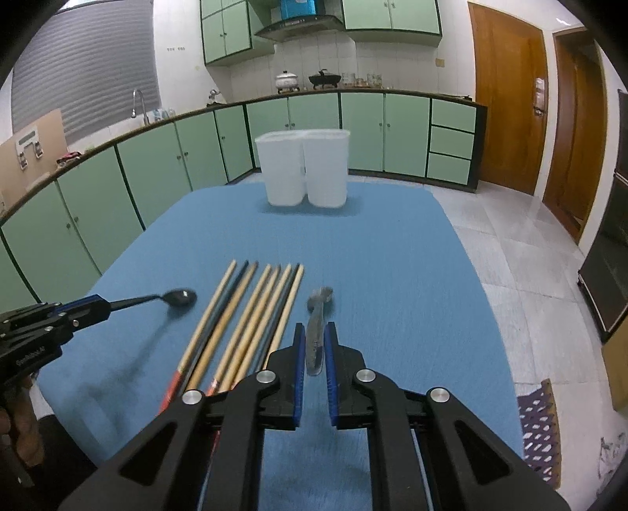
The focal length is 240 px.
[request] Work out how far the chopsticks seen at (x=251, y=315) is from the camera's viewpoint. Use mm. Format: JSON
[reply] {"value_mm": 231}
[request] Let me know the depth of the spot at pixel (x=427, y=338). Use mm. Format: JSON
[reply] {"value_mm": 195}
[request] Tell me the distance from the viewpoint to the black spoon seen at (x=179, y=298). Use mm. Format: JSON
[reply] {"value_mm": 238}
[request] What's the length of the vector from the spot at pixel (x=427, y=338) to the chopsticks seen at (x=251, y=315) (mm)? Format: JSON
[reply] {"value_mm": 169}
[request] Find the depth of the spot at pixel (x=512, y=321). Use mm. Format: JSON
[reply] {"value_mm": 716}
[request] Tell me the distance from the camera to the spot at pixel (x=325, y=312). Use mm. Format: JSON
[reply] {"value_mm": 230}
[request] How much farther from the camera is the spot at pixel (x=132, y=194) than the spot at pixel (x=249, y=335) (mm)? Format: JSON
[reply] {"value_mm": 938}
